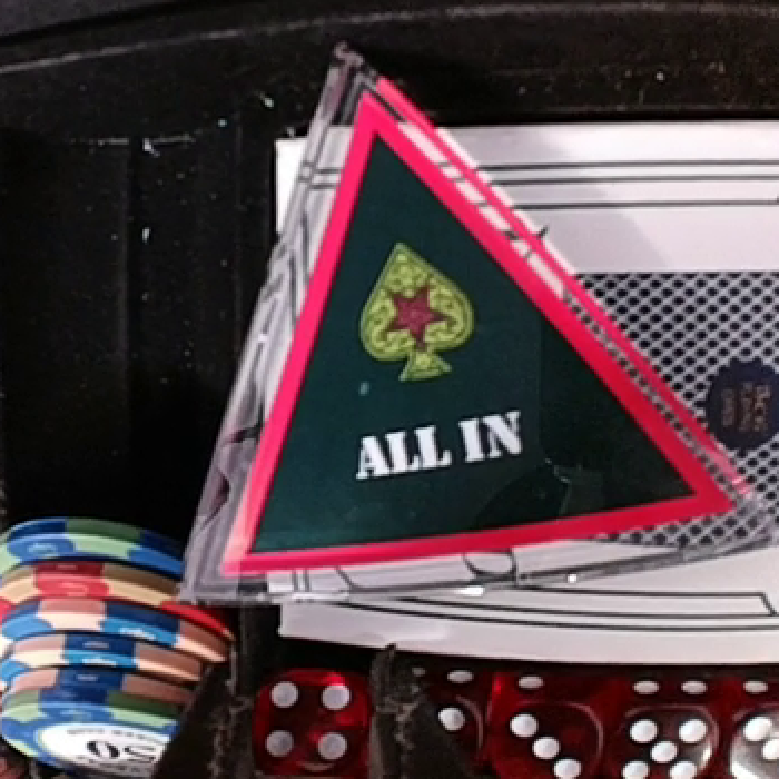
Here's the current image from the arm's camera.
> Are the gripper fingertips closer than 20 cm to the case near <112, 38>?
yes
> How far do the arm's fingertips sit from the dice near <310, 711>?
Distance is 0.1 in.
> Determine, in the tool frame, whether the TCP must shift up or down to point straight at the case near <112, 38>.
Move up.
